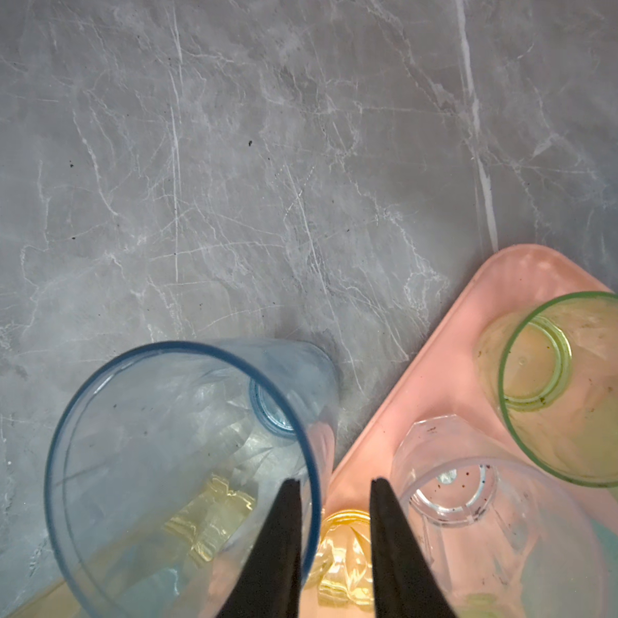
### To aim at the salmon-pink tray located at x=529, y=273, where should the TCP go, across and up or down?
Right by 4.5 inches / up by 0.2 inches.

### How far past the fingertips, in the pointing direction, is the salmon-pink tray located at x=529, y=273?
Roughly 5.5 inches.

